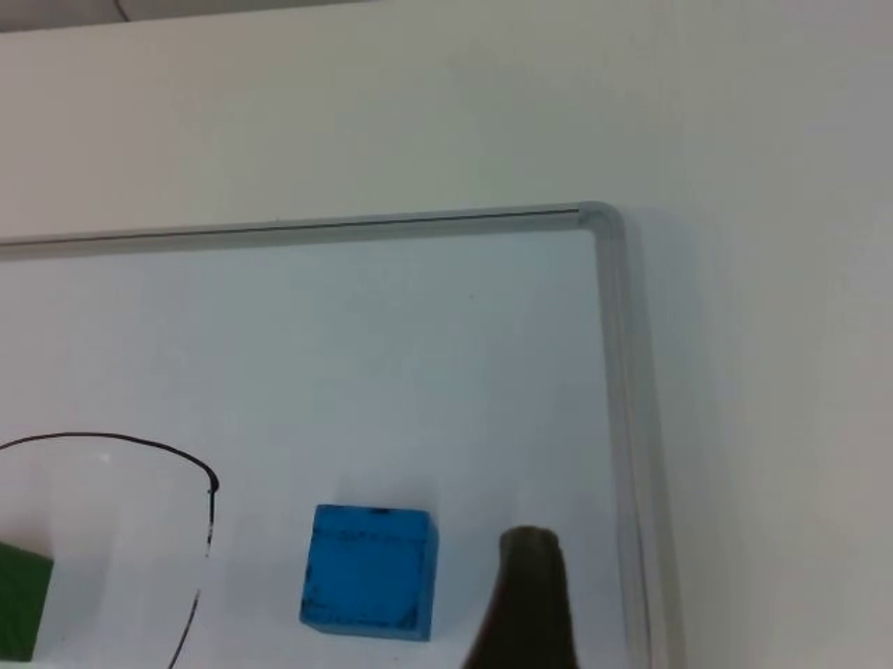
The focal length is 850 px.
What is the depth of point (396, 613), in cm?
35.1
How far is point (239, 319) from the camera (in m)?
0.48
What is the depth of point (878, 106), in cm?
49.8
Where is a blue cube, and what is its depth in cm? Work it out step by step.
Pixel: (373, 556)
Endpoints: (364, 634), (375, 508)
Size in the image = sqrt((375 - 364)^2 + (634 - 508)^2) = 126 px
True size ≈ 5.3 cm
Depth = focal length * true size / size in the image = 850 * 5.3 / 126 = 35.8 cm
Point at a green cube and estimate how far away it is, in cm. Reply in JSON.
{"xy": [25, 570], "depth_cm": 40.7}
